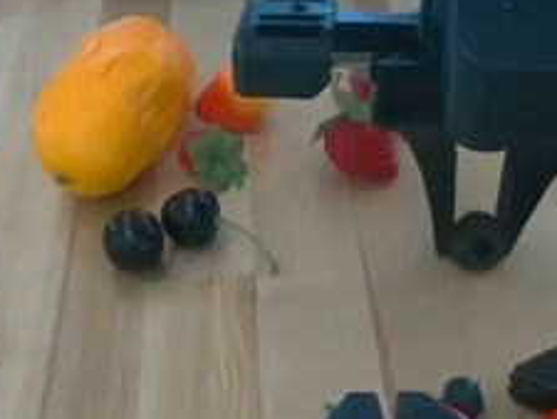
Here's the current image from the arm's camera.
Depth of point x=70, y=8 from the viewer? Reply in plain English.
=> The estimated depth of point x=70, y=8 from the camera is 20.3 inches.
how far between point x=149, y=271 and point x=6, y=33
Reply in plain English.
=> A string stretched from point x=149, y=271 to point x=6, y=33 would measure 9.3 inches.
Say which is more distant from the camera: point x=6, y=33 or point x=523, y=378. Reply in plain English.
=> Of point x=6, y=33 and point x=523, y=378, the one with the larger depth is point x=6, y=33.
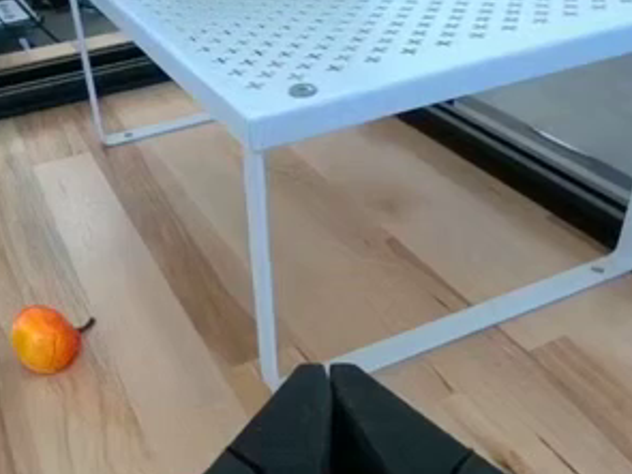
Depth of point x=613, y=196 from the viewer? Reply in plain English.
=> The estimated depth of point x=613, y=196 from the camera is 16.1 inches.
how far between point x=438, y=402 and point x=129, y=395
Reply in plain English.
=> A string stretched from point x=438, y=402 to point x=129, y=395 would measure 5.5 inches.
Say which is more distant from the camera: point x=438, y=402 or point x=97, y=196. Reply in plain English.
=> Of point x=438, y=402 and point x=97, y=196, the one with the larger depth is point x=97, y=196.
